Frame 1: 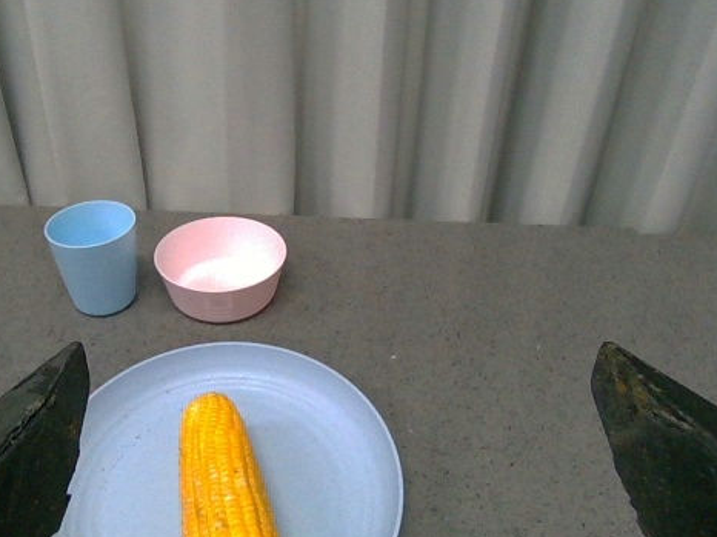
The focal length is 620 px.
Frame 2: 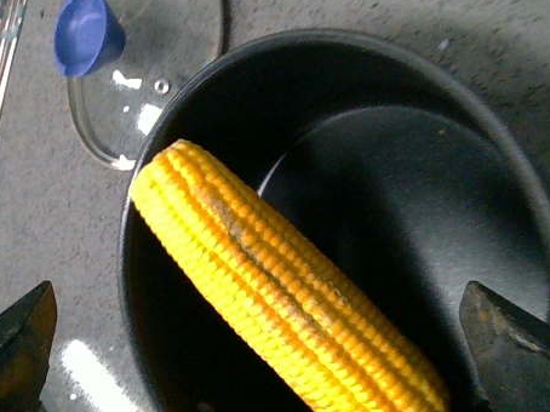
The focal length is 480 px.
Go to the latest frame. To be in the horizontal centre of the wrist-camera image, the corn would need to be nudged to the left.
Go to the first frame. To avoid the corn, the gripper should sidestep right.
